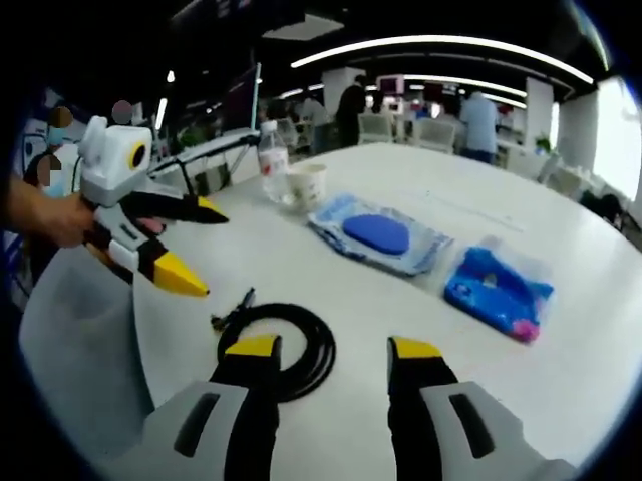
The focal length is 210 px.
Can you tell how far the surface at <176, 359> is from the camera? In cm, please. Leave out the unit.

15.6

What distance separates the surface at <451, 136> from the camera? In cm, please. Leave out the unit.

192.7

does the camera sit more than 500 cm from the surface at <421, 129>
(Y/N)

N

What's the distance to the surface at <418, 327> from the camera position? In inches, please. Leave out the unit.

7.2

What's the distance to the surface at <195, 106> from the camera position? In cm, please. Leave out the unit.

335.2

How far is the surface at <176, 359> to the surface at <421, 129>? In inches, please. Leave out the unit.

106.2

